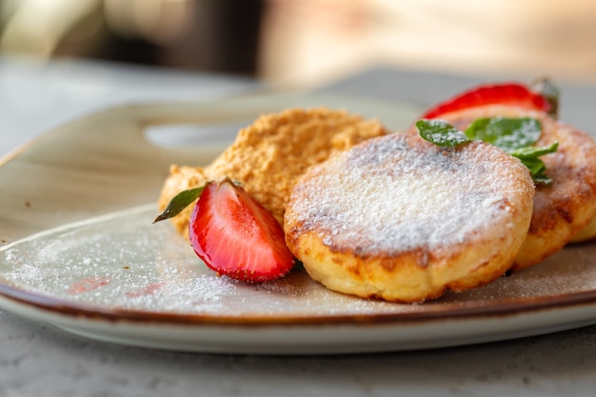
Q: what depth is the sliced strawberry near <492, 98> at
A: About 41.0 centimetres.
Q: Need to know if the golden fried pancake near <409, 217> is further from the camera than the green mint sprig near <496, 136>.
A: No.
Q: Now find how far the golden fried pancake near <409, 217> is from the sliced strawberry near <492, 98>.
A: It's about 10.7 centimetres.
Q: Distance of the spot at pixel <236, 297> from camera < 16 centimetres?
A: No.
